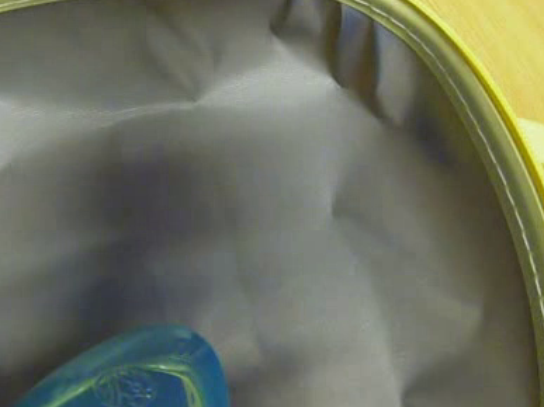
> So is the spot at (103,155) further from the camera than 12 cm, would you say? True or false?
True.
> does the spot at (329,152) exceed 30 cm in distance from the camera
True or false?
False.
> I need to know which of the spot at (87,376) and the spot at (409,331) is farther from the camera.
The spot at (409,331).
